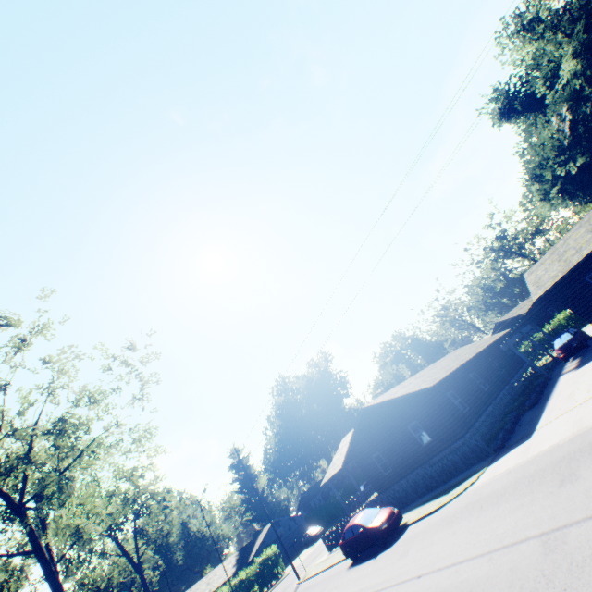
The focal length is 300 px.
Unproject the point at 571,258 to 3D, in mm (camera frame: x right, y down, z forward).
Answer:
(18536, -2523, 19938)

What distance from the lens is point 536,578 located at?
6078 millimetres

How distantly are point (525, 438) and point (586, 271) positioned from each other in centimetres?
1292

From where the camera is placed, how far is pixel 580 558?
5719 mm

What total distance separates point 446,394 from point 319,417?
171ft

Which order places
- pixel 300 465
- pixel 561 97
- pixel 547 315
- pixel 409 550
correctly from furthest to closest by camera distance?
pixel 300 465 > pixel 547 315 > pixel 561 97 > pixel 409 550

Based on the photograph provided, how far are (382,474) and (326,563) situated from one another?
762 cm

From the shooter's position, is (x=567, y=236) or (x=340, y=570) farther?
(x=567, y=236)

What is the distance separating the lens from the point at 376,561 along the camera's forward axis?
1469 centimetres

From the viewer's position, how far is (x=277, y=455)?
7106cm

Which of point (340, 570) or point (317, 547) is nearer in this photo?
point (340, 570)

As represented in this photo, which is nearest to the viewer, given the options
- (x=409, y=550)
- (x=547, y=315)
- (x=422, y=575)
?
(x=422, y=575)

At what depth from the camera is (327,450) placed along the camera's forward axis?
72000mm

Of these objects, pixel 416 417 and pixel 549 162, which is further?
pixel 549 162

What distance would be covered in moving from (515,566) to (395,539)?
10.8 metres

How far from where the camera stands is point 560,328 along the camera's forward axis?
35625 millimetres

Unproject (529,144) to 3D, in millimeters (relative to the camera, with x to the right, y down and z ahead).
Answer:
(30675, -19863, 38875)

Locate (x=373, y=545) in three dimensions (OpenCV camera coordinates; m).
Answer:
(4.29, 13.86, 16.45)

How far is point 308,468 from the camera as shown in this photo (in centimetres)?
7162

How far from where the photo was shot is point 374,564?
1439 centimetres

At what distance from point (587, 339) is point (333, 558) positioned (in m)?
27.0

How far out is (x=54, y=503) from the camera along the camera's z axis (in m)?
21.1

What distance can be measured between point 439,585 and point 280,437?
72.8 metres
